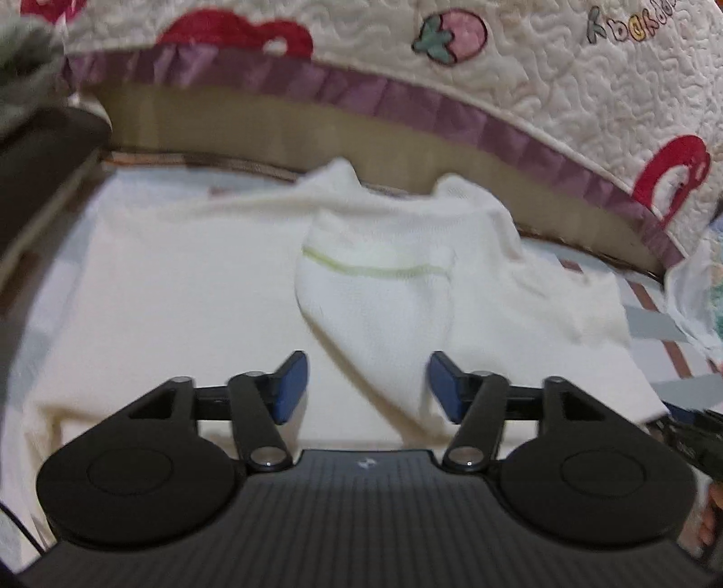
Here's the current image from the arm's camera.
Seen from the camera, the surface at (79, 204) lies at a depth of 250 millimeters.
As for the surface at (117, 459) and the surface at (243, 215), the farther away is the surface at (243, 215).
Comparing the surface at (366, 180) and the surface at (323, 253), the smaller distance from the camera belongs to the surface at (323, 253).
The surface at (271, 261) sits 244 millimeters from the camera.
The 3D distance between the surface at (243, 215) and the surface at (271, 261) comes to 60 millimeters.
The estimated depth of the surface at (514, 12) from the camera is 242 millimeters.
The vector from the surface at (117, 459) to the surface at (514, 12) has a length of 424 millimeters.
